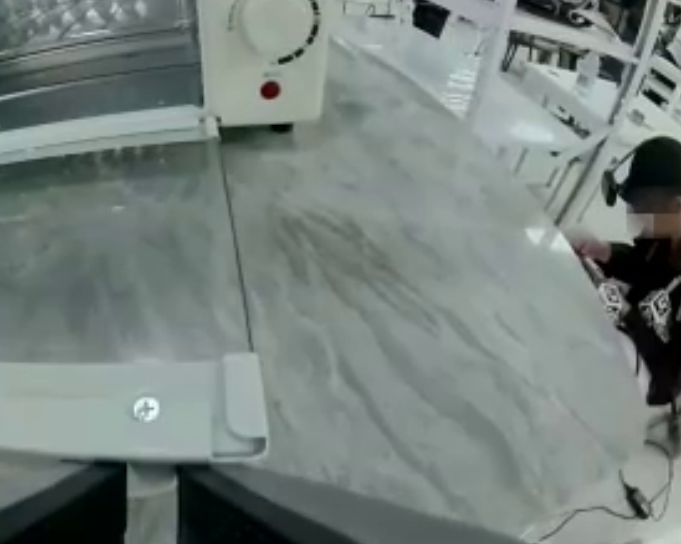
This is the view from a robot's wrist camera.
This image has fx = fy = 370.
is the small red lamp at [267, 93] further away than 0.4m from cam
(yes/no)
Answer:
No
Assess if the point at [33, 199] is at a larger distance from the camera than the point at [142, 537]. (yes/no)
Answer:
Yes
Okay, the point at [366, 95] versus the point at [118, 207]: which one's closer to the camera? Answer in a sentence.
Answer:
It's the point at [118, 207].
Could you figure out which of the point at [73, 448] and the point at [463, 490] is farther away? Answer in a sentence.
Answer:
That would be the point at [463, 490].
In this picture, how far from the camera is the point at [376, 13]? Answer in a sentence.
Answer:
Its depth is about 2.493m.
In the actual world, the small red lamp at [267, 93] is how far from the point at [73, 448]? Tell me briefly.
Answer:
0.234m or so.
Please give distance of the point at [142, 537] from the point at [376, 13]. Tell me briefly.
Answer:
About 3.053m apart.
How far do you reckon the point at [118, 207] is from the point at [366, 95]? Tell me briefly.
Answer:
Around 0.268m, point to point.
